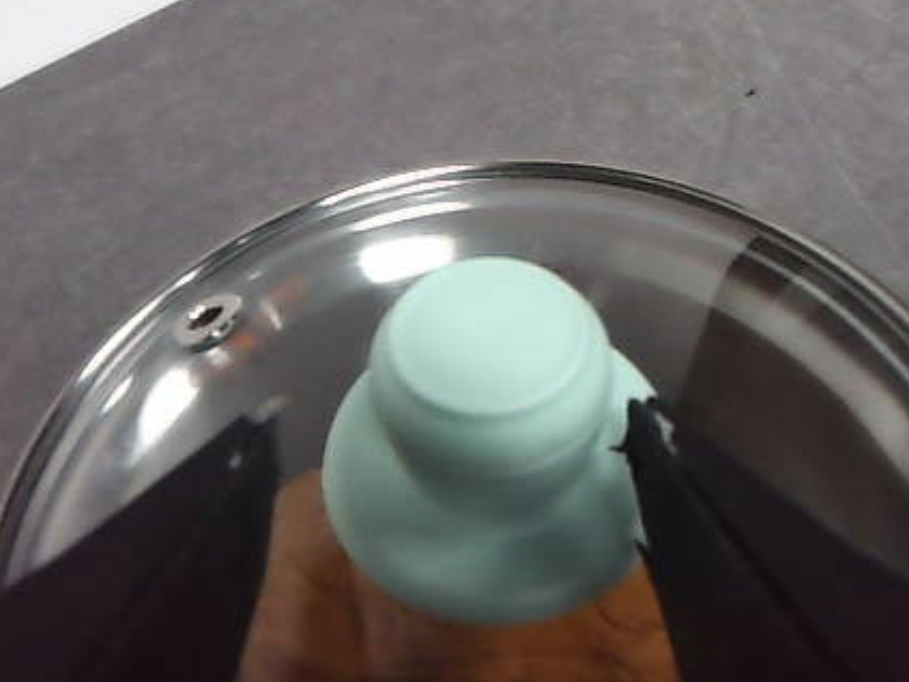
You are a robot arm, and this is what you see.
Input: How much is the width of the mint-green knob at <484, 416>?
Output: 4.2 cm
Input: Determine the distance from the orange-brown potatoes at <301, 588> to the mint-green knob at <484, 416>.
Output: 5.8 cm
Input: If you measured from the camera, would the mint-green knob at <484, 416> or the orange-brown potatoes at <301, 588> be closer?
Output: the mint-green knob
